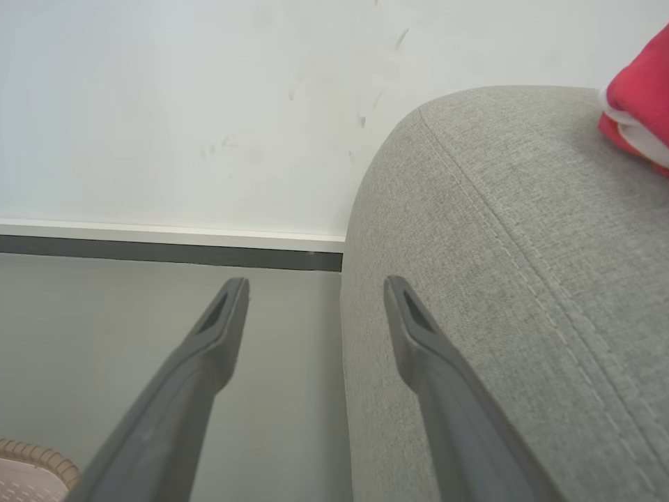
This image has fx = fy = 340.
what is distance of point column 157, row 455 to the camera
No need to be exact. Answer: 6 cm
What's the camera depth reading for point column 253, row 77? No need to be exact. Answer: 41 cm
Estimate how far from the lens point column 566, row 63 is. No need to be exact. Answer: 40 cm
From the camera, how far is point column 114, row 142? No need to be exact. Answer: 45 cm
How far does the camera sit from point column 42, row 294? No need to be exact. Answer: 47 cm
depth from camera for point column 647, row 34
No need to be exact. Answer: 37 cm
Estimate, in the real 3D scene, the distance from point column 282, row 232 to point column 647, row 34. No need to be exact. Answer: 50 cm
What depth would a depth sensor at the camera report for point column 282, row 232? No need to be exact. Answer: 53 cm
